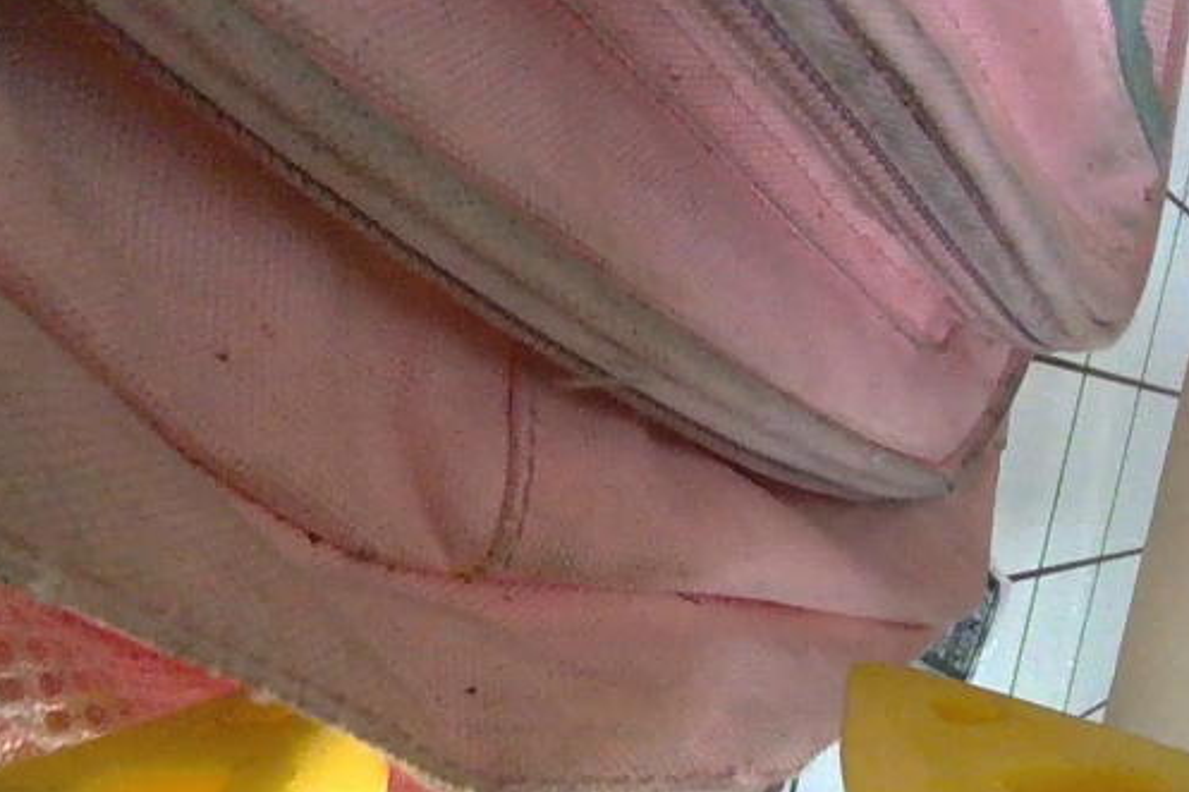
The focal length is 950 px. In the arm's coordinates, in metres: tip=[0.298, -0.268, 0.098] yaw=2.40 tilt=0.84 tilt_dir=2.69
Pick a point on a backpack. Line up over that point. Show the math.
Backpack: pixel (462, 252)
Spot straight below the gripper: (607, 703)
Offset right in the picture ≈ -0.008 m
Offset up in the picture ≈ 0.044 m
Picture right, in the arm's axes = (cos(yaw), sin(yaw)) = (cos(2.40), sin(2.40)) = (-0.737, 0.675)
Picture up, in the arm's axes = (-sin(yaw), cos(yaw)) = (-0.675, -0.737)
Move = offset right · picture right + offset up · picture up = -0.008 · (-0.737, 0.675) + 0.044 · (-0.675, -0.737) = (-0.024, -0.038) m
Target = tip + move = (0.298, -0.268) + (-0.024, -0.038) = (0.274, -0.306) m
Length of the move = √((-0.024)² + (-0.038)²) = 0.045 m
Lined up to begin with (within 0.02 m)? 0.045 ≥ 0.02, so no
